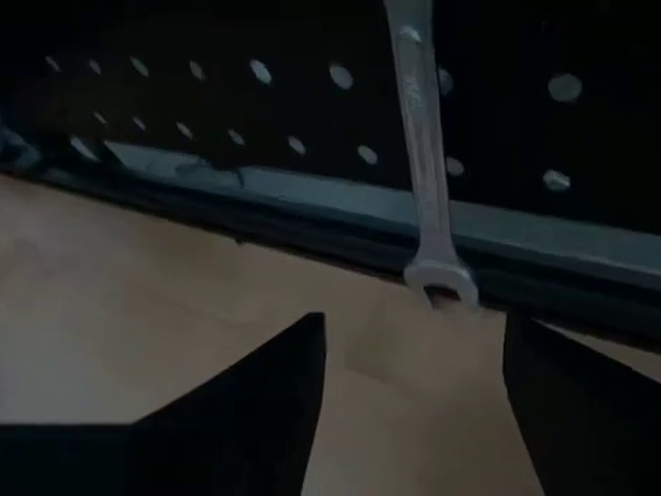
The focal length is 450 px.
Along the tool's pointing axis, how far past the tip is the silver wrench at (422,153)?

The forward offset of the silver wrench at (422,153) from the gripper's fingertips along the approach axis is 32 millimetres.

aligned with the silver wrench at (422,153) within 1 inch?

Nope

